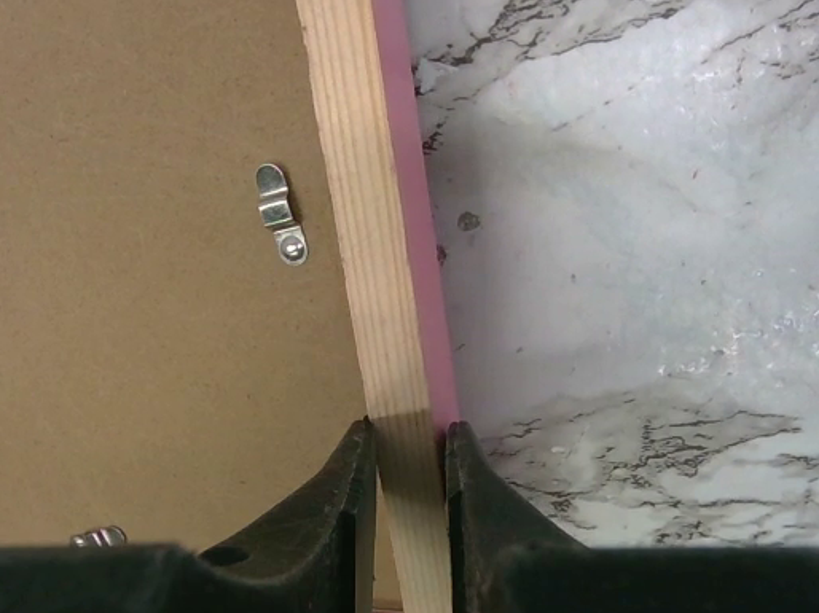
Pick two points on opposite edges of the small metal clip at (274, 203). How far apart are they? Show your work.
Physical span ≈ 2.4 cm
Endpoints: (262, 165), (296, 265)
Span in the image = sqrt((296 - 262)^2 + (265 - 165)^2) = 106 px
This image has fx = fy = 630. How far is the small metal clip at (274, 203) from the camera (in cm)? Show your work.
Distance = focal length * physical span / span in the image = 630 * 2.4 / 106 = 14.3 cm
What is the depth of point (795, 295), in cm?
15.3
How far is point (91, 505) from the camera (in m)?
0.191
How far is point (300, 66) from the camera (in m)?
0.139
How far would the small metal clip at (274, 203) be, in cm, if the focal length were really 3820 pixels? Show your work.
Distance = focal length * physical span / span in the image = 3820 * 2.4 / 106 = 86.5 cm
